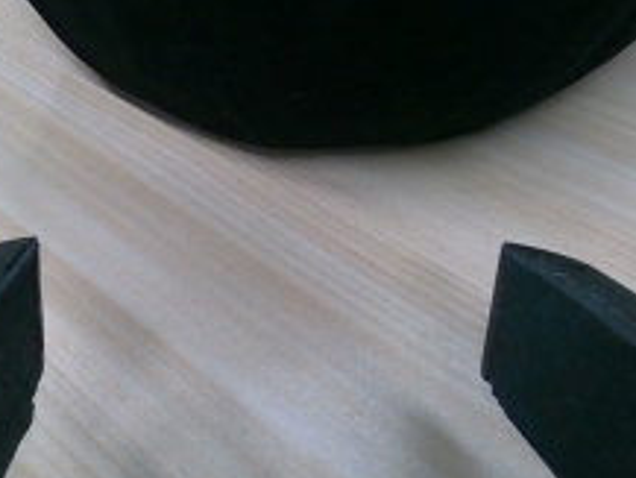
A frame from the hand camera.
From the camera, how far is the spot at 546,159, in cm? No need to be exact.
Approximately 16 centimetres.
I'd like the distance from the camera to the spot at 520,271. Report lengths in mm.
The camera is 91 millimetres from the spot at 520,271.
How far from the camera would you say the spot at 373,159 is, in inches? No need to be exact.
I'd estimate 6 inches.
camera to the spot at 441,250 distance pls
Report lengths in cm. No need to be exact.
14 centimetres, roughly.
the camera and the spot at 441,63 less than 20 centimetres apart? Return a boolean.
true
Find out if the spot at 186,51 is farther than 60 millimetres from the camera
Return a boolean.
true
